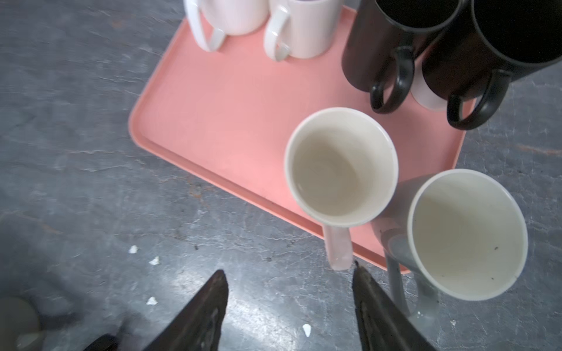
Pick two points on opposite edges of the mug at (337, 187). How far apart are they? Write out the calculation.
Real size ~ 7.6 cm
Edge pixels: (301, 207), (396, 155)
Apparent size = sqrt((396 - 301)**2 + (207 - 155)**2) = 108 px
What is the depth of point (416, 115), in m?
0.252
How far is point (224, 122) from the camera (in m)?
0.254
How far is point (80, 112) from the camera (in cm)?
26.1
